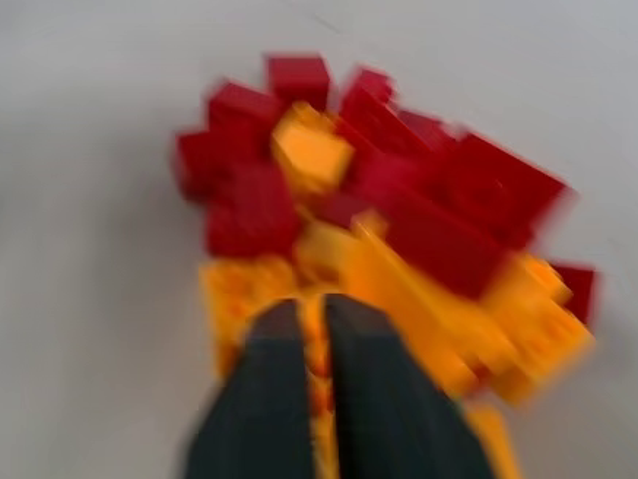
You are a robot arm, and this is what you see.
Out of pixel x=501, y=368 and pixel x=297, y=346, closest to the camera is pixel x=297, y=346.
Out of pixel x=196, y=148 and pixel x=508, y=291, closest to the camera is pixel x=508, y=291.
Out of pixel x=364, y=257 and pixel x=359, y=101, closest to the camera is pixel x=364, y=257.
